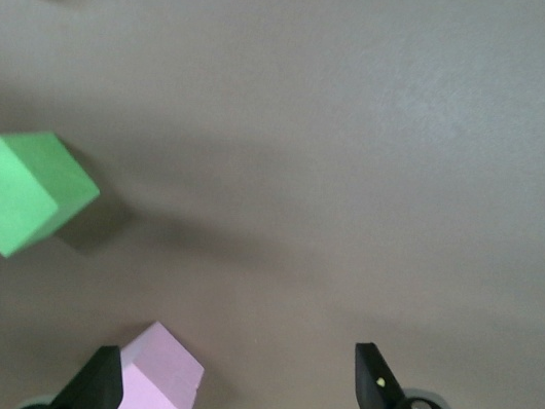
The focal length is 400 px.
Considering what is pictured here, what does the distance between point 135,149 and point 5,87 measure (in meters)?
0.112

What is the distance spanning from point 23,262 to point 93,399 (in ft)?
0.863

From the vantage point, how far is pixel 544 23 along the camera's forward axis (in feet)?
0.897

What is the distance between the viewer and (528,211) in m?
0.301

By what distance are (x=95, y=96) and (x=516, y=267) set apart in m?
0.352

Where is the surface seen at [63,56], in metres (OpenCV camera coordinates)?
(-0.158, -0.112, 0.295)

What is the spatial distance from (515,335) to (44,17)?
17.41 inches

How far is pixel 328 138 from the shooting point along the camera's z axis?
0.297m

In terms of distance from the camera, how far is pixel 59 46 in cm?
29.4

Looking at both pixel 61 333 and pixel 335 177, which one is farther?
pixel 61 333

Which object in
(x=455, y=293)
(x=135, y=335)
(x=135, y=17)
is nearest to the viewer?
(x=135, y=17)

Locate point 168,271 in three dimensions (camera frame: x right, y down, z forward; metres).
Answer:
(-0.086, 0.056, 0.327)

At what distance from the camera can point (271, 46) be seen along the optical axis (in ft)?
0.936

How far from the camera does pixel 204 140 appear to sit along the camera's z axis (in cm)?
30.3

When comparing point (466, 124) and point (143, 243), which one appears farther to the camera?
point (143, 243)

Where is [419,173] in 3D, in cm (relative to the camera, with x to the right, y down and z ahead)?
(11.0, -2.4, 30.0)

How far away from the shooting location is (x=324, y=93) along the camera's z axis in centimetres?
29.0

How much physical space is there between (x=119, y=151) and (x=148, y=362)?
0.162 meters

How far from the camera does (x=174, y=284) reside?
330mm

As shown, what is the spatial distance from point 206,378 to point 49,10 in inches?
12.64

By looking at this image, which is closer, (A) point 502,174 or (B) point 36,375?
(A) point 502,174

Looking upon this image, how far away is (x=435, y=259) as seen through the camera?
0.313m

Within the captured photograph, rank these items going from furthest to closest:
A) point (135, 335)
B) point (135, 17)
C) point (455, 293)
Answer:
point (135, 335), point (455, 293), point (135, 17)
